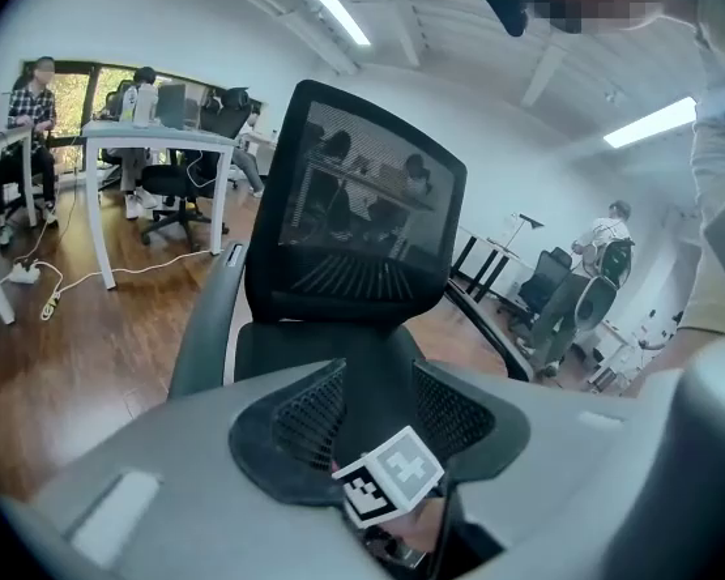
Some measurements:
From this vantage point, how far off is the backrest at (354, 207)?
(1) 0.234 metres
(2) 0.146 metres
(3) 0.091 metres
(4) 0.376 metres
4

What's the camera depth reading for the spot at pixel (359, 250)?
(1) 0.410 metres
(2) 0.241 metres
1

What's the depth to the spot at pixel (538, 157)?
(1) 3.138 metres
(2) 1.712 metres
(3) 5.752 metres
(4) 0.934 metres
2

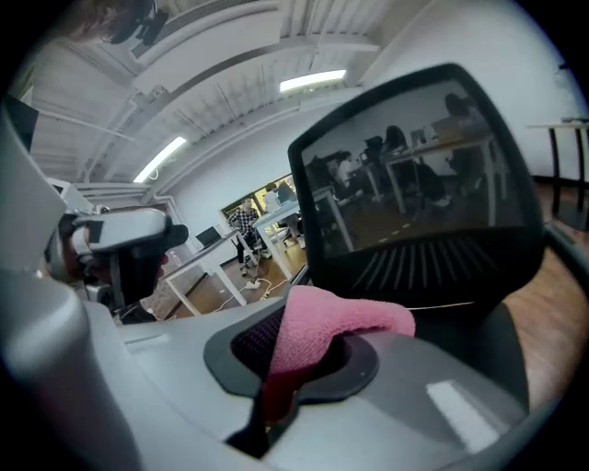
From this vantage point, how far off is the spot at pixel (380, 181)?
(1) 0.227 metres
(2) 0.468 metres
1

What's the camera depth reading for the spot at pixel (202, 133)?
(1) 2.281 metres
(2) 3.716 metres
1

What's the depth to the spot at pixel (249, 211)?
(1) 5.673 metres
(2) 2.664 metres
(3) 1.251 metres
2

